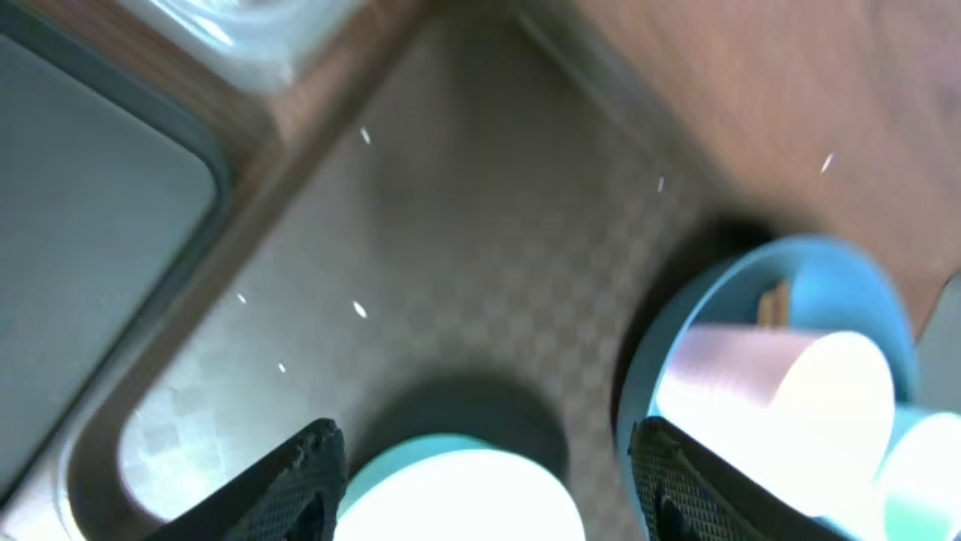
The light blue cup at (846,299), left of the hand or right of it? right
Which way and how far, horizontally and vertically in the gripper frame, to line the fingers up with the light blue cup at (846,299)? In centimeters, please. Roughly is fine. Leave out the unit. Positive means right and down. 22, 7
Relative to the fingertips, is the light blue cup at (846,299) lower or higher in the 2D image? higher
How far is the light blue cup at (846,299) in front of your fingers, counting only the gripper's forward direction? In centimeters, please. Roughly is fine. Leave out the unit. 18
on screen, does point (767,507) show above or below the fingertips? below
